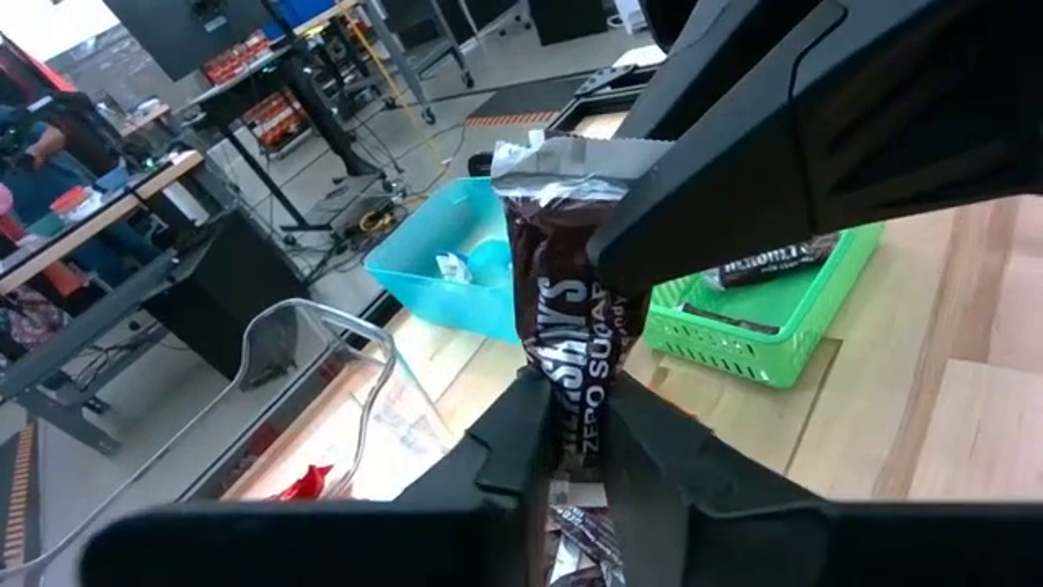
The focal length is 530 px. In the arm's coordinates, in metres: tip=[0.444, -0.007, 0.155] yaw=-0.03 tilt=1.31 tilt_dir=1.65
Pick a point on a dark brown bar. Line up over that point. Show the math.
Dark brown bar: pixel (567, 333)
Where the gripper would land: (575, 390)
Offset right in the picture ~ 0.005 m
Offset up in the picture ~ -0.004 m
Picture right, in the arm's axes = (cos(yaw), sin(yaw)) = (cos(-0.03), sin(-0.03)) = (1.000, -0.030)
Picture up, in the arm's axes = (-sin(yaw), cos(yaw)) = (0.030, 1.000)
Move = offset right * picture right + offset up * picture up = 0.005 * (1.000, -0.030) + (-0.004) * (0.030, 1.000) = (0.005, -0.004) m
New position = tip + move = (0.444, -0.007) + (0.005, -0.004) = (0.449, -0.011) m
Distance to move = sqrt(0.005**2 + (-0.004)**2) = 0.006 m
Already lined up (within 0.02 m)? 0.006 < 0.02, so yes
